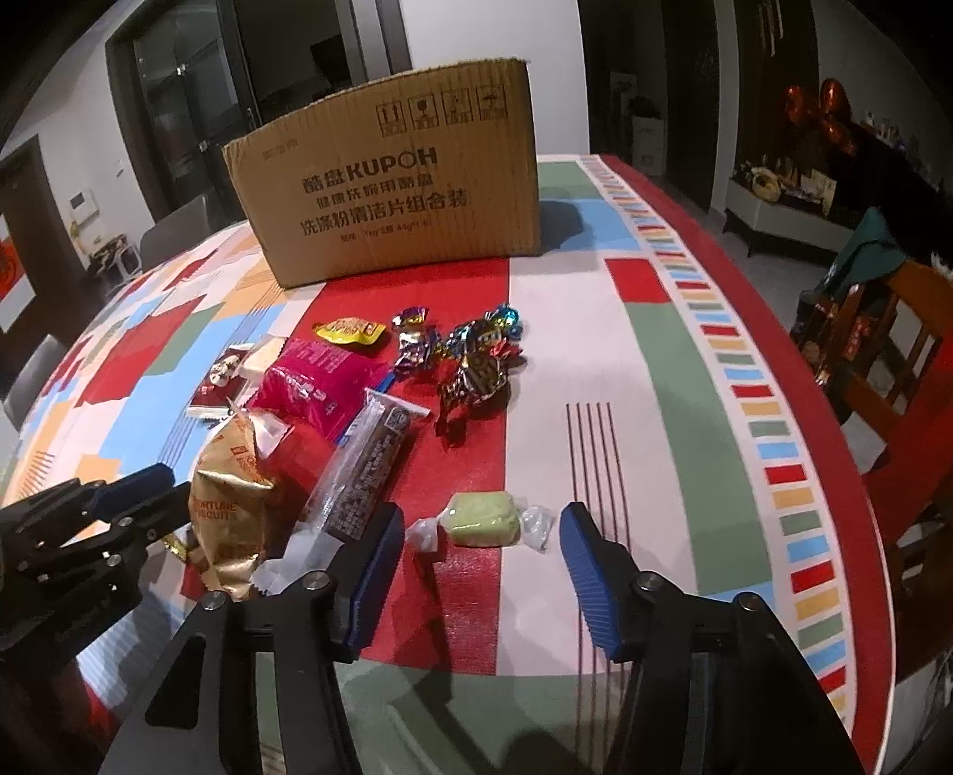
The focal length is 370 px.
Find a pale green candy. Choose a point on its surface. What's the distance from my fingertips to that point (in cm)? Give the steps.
Where the fingertips would meet: pixel (485, 511), depth ≈ 12.9 cm
Pale green candy: pixel (475, 517), depth ≈ 12.6 cm
Forward = object depth - fingertip depth = 12.6 - 12.9 = -0.3 cm
Right of the fingertips ≈ -0.4 cm
Down from the fingertips ≈ 0.1 cm
Distance = √(forward² + right² + down²) = √((-0.3)² + (-0.4)² + 0.1²) = 0.5 cm
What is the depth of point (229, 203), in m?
1.31
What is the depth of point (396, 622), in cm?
11.3
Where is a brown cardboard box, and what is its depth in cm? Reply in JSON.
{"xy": [411, 168], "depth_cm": 20.5}
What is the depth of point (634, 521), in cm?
12.6
